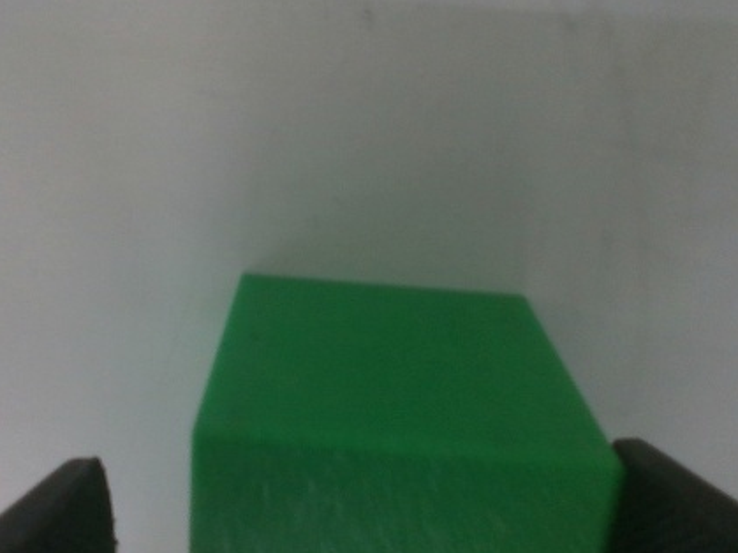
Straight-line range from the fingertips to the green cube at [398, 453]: 2.7 centimetres.
